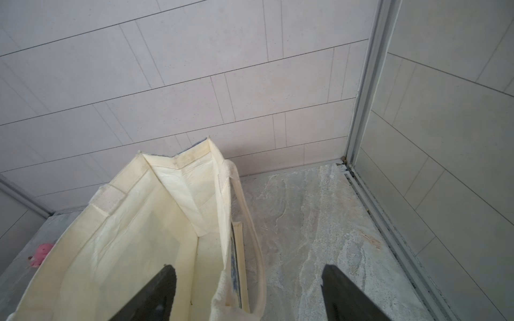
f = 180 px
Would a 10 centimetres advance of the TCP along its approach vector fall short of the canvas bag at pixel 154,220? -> yes
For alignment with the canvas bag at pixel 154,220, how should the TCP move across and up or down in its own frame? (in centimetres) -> The in-plane displacement from the gripper axis to the canvas bag at pixel 154,220 amounts to 18.9 centimetres to the left and 15.2 centimetres down.
